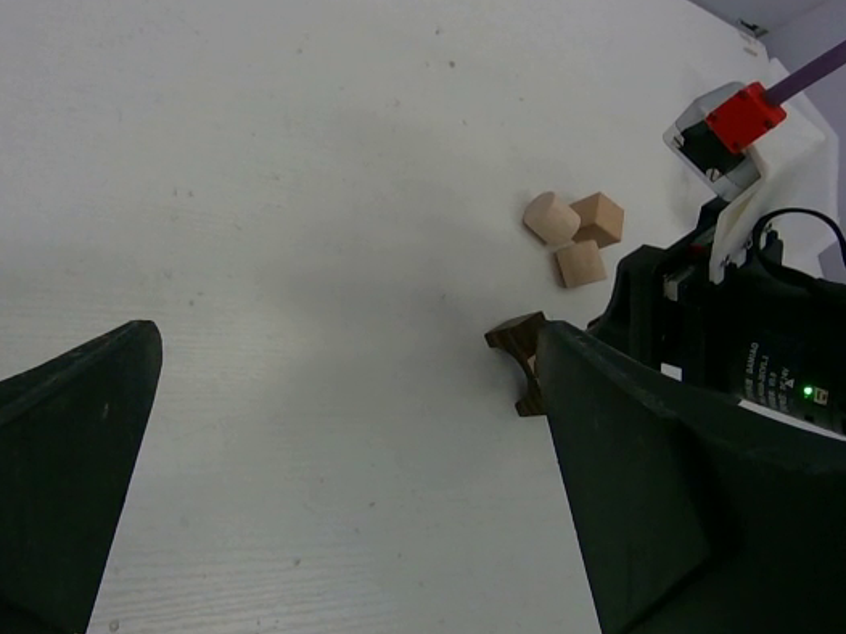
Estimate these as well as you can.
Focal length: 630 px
Is the fingertip distance to the tan cube at pixel (600, 214) shorter than 0.6 m? Yes or no?
Answer: yes
